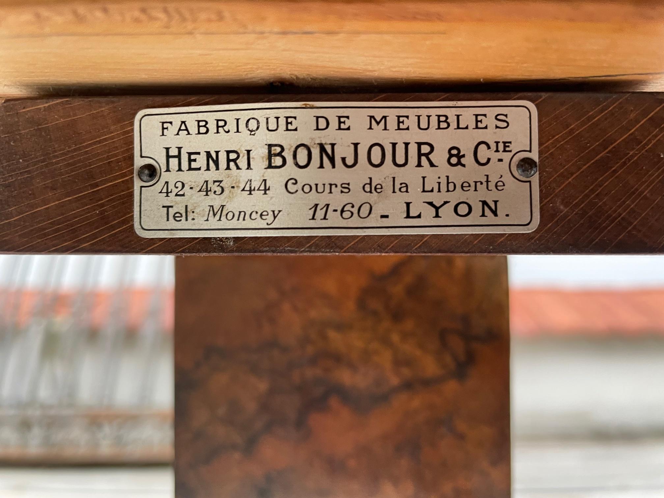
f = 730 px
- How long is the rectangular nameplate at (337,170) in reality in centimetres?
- 6.0 centimeters
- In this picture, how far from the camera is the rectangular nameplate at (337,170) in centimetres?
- 10.9 centimeters
